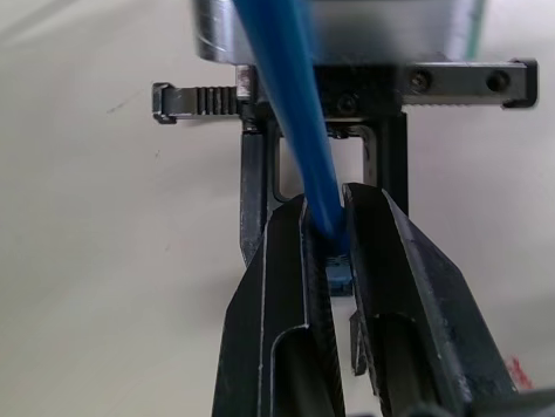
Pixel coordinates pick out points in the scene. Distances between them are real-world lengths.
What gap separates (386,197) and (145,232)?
0.344ft

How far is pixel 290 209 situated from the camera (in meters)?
0.09

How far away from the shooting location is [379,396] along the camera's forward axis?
6.2 cm

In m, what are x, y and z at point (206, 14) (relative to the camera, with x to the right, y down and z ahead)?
(-0.012, -0.034, 0.080)

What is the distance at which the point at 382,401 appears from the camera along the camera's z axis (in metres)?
0.06

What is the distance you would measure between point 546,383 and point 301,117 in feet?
0.45

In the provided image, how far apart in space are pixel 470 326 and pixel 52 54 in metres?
0.19

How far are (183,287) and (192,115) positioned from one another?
6.1 cm

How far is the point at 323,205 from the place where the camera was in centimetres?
7.8

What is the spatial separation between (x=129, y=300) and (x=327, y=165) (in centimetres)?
11.5

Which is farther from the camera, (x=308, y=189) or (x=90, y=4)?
(x=90, y=4)

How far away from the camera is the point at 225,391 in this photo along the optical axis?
0.06 metres

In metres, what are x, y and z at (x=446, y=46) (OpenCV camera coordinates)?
(0.030, -0.029, 0.079)

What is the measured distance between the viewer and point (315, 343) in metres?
0.07

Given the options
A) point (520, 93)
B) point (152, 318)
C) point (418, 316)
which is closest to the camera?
point (418, 316)

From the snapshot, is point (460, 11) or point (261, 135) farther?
point (261, 135)

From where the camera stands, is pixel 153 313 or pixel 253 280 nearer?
pixel 253 280

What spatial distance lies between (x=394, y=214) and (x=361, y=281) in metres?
0.02

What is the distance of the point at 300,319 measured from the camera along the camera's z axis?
0.07m

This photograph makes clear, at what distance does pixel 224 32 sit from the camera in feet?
0.26

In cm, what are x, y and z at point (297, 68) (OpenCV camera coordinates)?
(0.3, -1.8, 5.7)

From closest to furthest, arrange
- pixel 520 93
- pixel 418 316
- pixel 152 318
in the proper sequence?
pixel 418 316 < pixel 520 93 < pixel 152 318

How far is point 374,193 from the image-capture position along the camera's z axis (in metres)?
0.09
